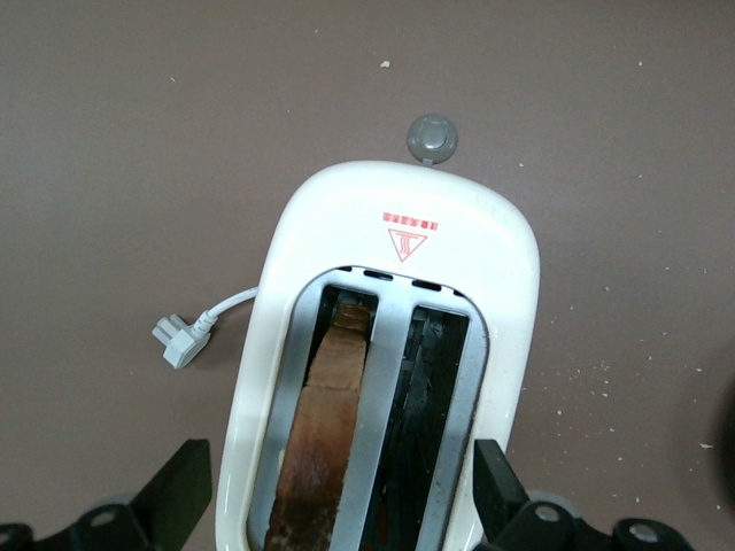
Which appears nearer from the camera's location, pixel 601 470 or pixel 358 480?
pixel 358 480

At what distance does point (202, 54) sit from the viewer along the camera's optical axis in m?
0.355

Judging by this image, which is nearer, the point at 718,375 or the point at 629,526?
the point at 629,526

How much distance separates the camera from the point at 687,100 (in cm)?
34.2

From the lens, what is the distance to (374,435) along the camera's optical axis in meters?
0.202

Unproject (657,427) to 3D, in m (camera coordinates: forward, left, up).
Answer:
(0.353, -0.229, -0.118)

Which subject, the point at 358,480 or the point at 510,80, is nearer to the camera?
the point at 358,480

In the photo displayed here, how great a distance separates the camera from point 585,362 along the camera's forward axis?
13.93 inches

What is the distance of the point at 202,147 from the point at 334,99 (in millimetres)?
114

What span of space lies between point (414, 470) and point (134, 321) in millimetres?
270

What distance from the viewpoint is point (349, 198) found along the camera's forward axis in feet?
0.637

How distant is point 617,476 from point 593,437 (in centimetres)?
3.8

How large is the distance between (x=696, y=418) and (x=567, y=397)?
0.103m

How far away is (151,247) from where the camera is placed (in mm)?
364

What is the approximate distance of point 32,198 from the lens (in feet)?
1.200

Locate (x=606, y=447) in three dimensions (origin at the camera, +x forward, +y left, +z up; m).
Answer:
(0.355, -0.190, -0.134)

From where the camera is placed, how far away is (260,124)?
14.02 inches

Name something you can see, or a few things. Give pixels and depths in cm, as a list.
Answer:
- toaster [379, 379]: 20.1 cm
